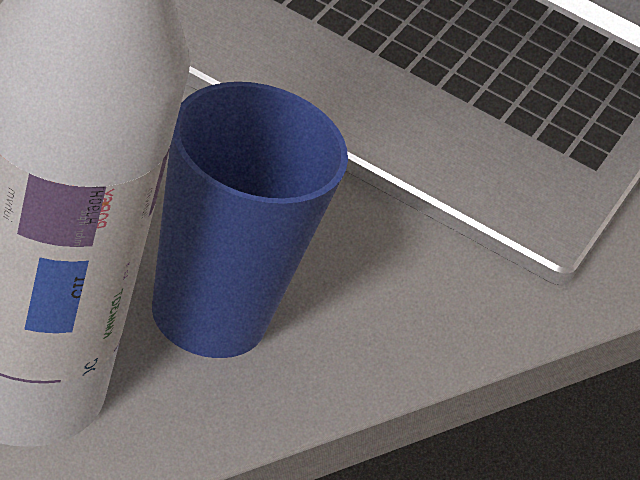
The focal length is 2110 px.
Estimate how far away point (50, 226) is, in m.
0.796
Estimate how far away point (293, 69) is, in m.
1.088
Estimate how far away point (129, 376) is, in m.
0.925
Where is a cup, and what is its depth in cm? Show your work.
Pixel: (231, 231)
Edge pixels: (208, 356), (275, 87)
Span in the image = √((275 − 208)² + (356 − 87)²) = 277 px
Actual span ≈ 12.5 cm
Depth = focal length × actual span / span in the image = 2110 × 12.5 / 277 = 95.2 cm
